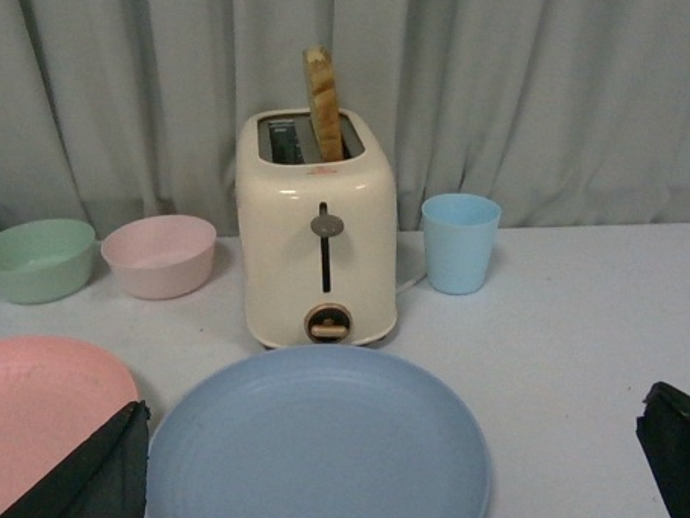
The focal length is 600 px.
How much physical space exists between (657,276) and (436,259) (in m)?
0.243

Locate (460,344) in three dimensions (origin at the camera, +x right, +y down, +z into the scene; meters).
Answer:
(0.104, 0.078, 0.550)

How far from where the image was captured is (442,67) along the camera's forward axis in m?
0.630

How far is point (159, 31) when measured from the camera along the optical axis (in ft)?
1.897

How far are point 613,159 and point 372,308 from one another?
0.370 meters

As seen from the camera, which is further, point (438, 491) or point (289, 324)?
point (289, 324)

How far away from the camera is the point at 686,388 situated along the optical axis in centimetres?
49.7

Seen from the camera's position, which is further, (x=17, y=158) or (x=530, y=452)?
(x=17, y=158)

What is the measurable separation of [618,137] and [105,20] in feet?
1.806

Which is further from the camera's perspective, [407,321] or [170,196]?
[170,196]

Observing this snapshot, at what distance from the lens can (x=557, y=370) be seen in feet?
1.696

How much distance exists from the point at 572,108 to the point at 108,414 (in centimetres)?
55.5

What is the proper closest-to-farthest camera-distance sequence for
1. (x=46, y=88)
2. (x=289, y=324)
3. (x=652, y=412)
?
1. (x=652, y=412)
2. (x=289, y=324)
3. (x=46, y=88)

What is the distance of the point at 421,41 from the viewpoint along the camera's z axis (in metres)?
0.616

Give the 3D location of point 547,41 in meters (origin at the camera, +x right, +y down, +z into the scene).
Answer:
(0.202, -0.218, 0.614)

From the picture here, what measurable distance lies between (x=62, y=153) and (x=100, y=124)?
61mm

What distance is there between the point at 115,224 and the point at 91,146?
10.5cm

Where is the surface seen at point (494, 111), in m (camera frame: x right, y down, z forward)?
(0.157, -0.156, 0.648)

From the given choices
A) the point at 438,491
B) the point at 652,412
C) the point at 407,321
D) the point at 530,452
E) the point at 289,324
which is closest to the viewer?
the point at 652,412

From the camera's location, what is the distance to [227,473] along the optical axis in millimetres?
412

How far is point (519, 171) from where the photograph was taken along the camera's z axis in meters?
0.697

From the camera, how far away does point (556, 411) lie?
473mm

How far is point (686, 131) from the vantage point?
67.9 centimetres
